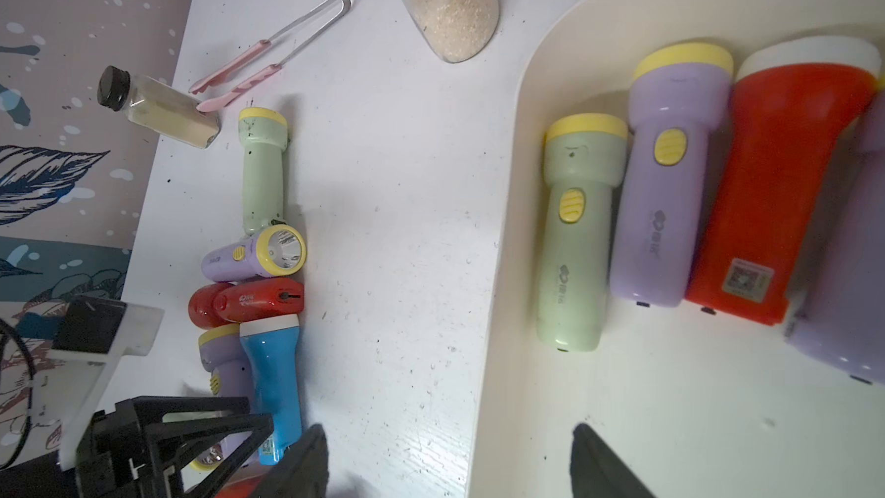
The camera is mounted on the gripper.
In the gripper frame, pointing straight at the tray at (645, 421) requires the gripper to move down.
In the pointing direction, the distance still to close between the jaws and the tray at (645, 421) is 6.6 centimeters.
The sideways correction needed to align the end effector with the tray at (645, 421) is 10.8 centimeters to the right.
